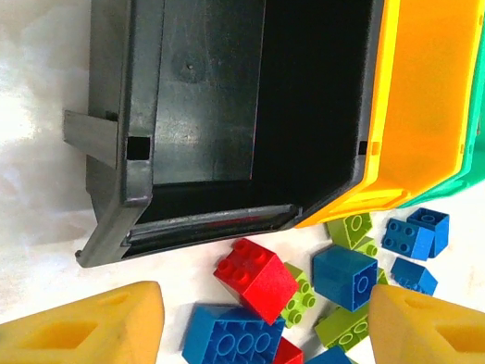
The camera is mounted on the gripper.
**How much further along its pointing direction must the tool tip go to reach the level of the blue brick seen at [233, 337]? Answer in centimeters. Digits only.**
8.4

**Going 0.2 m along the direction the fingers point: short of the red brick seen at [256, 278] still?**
No.

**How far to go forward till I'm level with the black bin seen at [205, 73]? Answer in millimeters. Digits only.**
136

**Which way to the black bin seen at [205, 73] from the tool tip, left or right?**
left

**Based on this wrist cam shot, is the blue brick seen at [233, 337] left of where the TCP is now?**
Yes.

